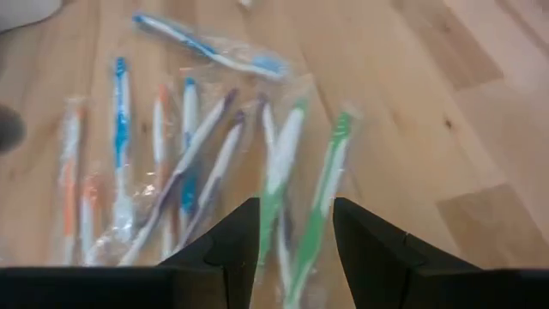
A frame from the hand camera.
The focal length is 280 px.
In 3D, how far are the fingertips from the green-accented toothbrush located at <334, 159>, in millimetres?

91 mm.

